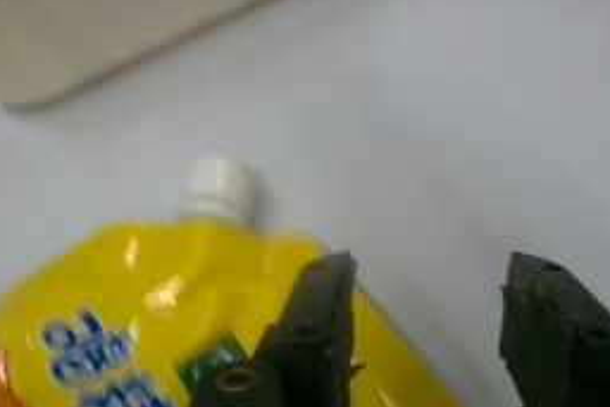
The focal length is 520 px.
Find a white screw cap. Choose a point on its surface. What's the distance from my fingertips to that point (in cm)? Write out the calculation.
Where the fingertips would meet: pixel (418, 303), depth ≈ 11.2 cm
White screw cap: pixel (220, 189), depth ≈ 16.8 cm
Ahead = object depth − fingertip depth = 16.8 − 11.2 = 5.6 cm
Right of the fingertips ≈ -6.0 cm
Down from the fingertips ≈ -3.4 cm
Straight-line distance = √(ahead² + right² + down²) = √(5.6² + (-6.0)² + (-3.4)²) = 8.9 cm
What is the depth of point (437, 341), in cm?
15.5
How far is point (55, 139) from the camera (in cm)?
19.1
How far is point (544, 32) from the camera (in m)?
0.207
